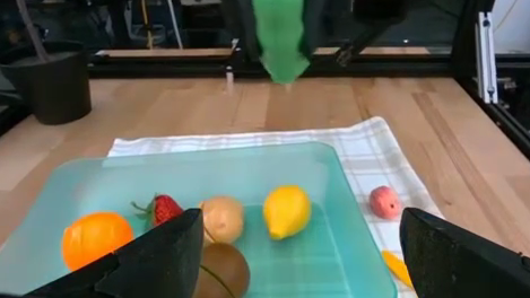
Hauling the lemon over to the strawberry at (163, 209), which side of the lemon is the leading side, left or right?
left
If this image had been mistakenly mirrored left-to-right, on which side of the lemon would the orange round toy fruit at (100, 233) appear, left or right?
right
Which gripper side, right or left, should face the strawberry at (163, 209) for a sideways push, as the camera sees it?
left
